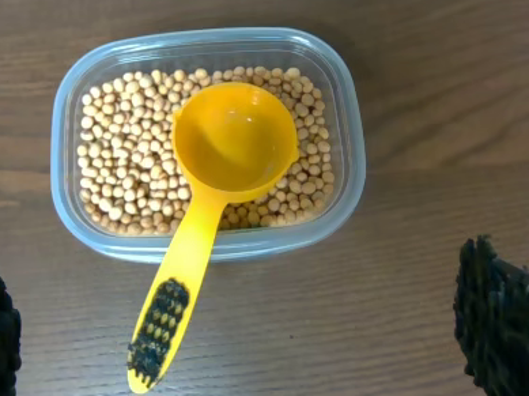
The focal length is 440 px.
What is the full left/right, up/down, forward/back move of the jaws toward the bowl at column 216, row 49 (inches)? A rough figure will do.
left 0; up 1; forward 7
How far should I advance the hand so its fingertips are level with the yellow scoop (inches)? A rough figure will do.
6
aligned with the yellow scoop within 2 in?
yes
